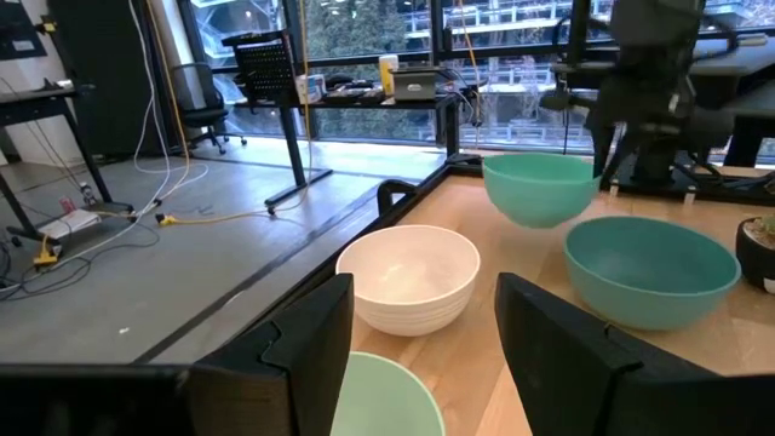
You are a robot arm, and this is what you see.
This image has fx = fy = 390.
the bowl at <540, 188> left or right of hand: Right
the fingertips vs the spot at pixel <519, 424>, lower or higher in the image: Higher
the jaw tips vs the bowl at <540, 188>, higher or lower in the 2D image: Lower
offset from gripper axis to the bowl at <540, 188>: Right by 16 cm; down by 6 cm
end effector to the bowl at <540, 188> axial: 33 cm
